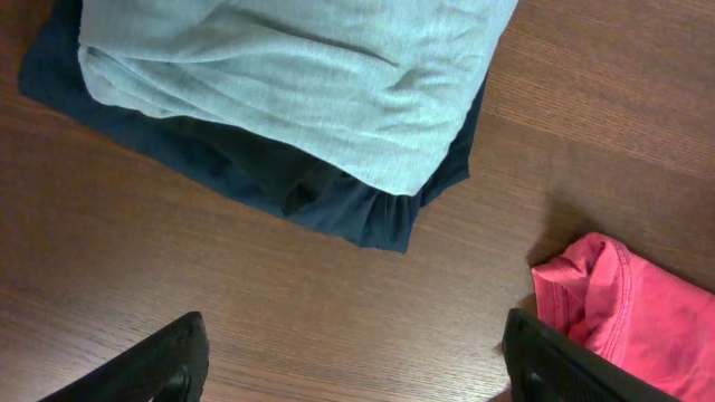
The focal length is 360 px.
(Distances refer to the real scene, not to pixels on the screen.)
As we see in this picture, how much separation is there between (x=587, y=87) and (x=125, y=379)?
1.111 feet

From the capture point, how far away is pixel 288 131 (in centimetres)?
19.3

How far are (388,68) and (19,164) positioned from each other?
0.921ft

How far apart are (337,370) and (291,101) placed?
0.223 m

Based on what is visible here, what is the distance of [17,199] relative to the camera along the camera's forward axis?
26.8 centimetres

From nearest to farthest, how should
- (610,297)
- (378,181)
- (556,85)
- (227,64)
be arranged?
(227,64)
(378,181)
(610,297)
(556,85)

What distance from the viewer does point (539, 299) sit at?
300mm

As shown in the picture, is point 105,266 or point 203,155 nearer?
point 203,155

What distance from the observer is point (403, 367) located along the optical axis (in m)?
0.303

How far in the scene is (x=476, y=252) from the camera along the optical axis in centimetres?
29.6

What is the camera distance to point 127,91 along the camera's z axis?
0.184m

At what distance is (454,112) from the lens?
20.6 centimetres

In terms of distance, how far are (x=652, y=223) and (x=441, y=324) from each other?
198mm

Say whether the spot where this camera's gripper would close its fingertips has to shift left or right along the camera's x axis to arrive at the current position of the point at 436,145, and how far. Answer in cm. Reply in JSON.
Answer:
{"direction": "right", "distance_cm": 4.6}

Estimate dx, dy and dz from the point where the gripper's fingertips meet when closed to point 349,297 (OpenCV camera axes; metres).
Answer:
(-0.007, 0.043, 0.198)

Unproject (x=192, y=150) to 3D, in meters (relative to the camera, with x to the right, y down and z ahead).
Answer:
(-0.107, -0.034, 0.234)

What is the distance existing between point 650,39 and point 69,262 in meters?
0.487

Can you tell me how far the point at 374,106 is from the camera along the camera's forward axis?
19.0 centimetres

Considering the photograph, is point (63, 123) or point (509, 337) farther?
point (63, 123)

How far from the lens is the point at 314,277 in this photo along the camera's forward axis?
28.9cm

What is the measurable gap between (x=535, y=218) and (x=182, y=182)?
281 mm

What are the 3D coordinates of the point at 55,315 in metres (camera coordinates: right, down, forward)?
(-0.236, 0.088, 0.279)

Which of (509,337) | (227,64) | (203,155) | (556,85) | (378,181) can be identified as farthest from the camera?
(556,85)

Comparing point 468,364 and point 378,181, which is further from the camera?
point 468,364

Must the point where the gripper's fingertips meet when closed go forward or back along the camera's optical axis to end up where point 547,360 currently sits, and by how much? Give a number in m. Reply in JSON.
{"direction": "back", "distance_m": 0.021}

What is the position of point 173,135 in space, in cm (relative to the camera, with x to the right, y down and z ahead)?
(-11.8, -4.3, 23.1)

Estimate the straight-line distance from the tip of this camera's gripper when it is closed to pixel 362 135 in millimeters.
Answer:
121
